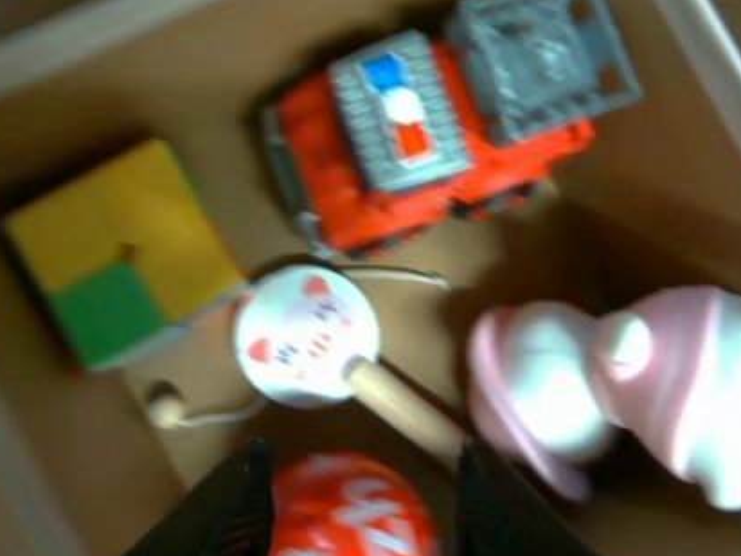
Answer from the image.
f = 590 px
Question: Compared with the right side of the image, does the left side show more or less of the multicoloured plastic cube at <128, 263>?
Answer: more

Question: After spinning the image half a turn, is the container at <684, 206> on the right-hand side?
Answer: no

